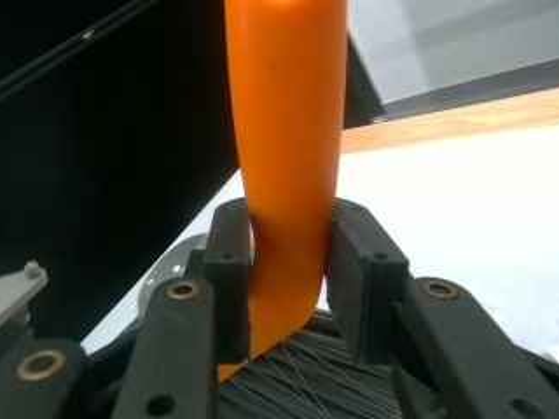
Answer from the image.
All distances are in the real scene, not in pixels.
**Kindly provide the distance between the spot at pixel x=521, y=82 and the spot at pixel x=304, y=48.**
Roughly 182.8 cm.

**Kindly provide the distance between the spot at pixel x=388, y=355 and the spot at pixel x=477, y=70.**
Roughly 189.8 cm.

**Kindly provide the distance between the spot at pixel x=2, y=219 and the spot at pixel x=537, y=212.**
Roughly 76.7 cm.

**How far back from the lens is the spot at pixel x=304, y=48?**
Roughly 7.5 cm.

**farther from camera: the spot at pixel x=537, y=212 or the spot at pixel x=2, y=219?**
The spot at pixel x=2, y=219.

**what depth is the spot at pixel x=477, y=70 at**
Roughly 167.3 cm.

